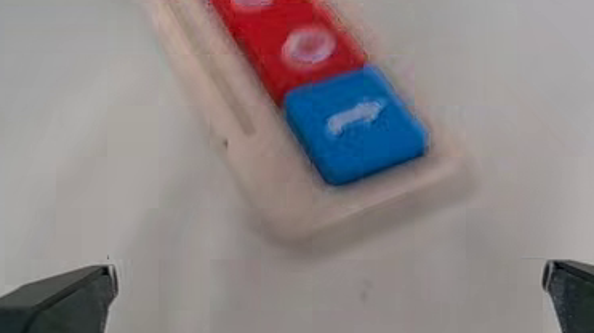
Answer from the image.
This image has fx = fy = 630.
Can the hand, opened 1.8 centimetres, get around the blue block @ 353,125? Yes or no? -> No.
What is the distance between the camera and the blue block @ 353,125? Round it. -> 17 centimetres.
